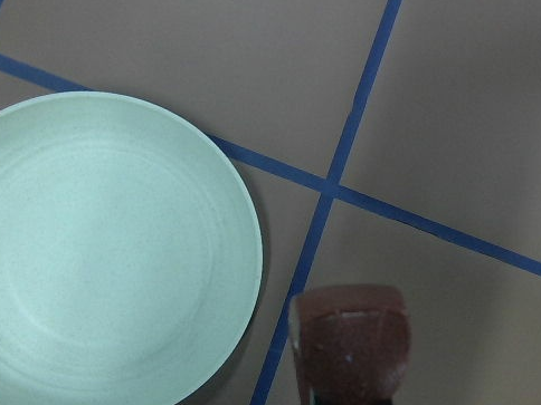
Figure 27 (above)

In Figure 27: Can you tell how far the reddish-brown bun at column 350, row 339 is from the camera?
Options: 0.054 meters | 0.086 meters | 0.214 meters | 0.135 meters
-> 0.135 meters
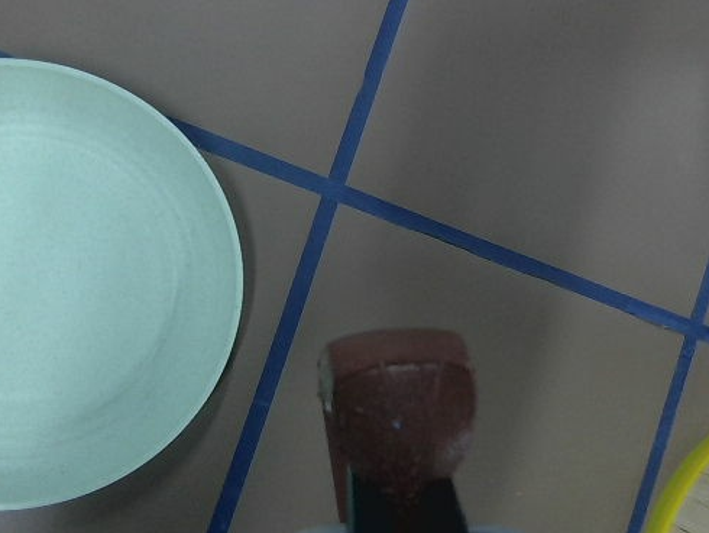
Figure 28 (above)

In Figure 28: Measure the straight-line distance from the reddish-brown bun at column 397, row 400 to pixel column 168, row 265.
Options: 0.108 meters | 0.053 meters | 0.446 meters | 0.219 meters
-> 0.219 meters
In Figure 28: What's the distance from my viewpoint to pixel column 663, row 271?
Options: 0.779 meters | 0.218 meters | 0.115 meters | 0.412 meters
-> 0.412 meters
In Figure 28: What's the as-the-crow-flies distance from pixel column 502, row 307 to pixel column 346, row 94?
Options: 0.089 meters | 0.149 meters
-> 0.149 meters
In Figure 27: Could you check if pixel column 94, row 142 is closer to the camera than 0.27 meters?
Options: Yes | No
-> No
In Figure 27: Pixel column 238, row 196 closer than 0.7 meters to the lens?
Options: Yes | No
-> Yes
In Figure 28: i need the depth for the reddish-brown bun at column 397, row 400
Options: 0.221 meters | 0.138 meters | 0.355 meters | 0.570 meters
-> 0.138 meters
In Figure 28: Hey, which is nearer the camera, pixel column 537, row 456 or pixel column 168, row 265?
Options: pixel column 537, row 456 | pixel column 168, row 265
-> pixel column 168, row 265
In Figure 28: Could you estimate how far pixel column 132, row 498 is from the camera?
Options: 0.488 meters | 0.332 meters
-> 0.332 meters
